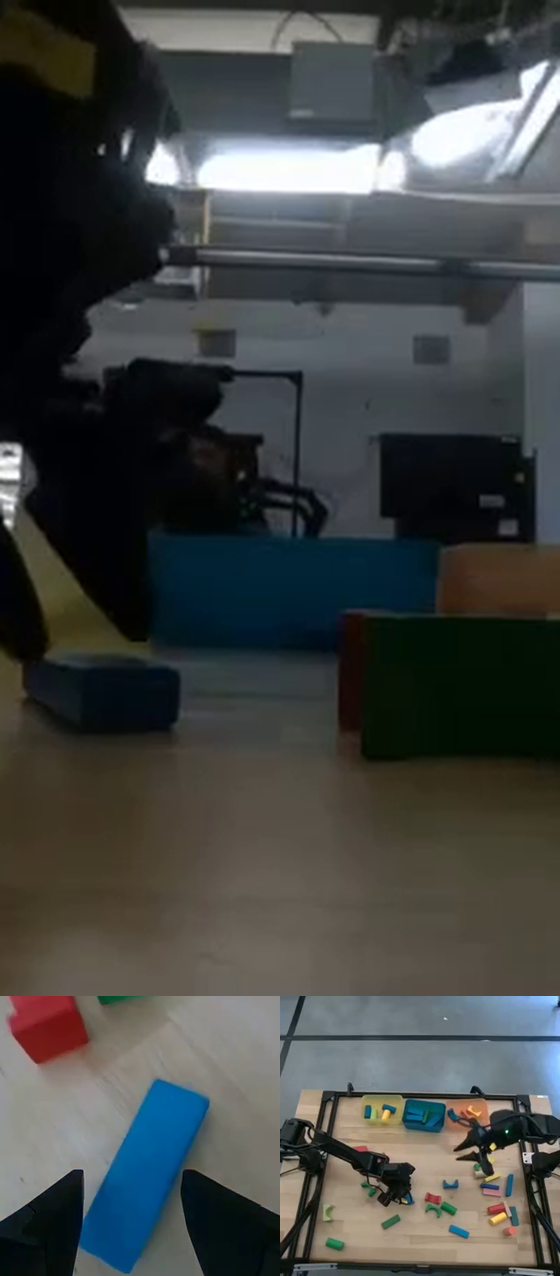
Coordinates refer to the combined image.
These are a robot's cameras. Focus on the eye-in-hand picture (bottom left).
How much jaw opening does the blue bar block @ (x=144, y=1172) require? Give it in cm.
That'd be about 2.5 cm.
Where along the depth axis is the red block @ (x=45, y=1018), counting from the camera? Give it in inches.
About 4.7 in.
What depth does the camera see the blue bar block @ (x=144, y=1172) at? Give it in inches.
Roughly 4.4 in.
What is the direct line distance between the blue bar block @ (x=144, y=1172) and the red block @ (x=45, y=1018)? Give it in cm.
That's roughly 7.6 cm.
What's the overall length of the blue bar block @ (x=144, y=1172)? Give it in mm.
Somewhere around 75 mm.
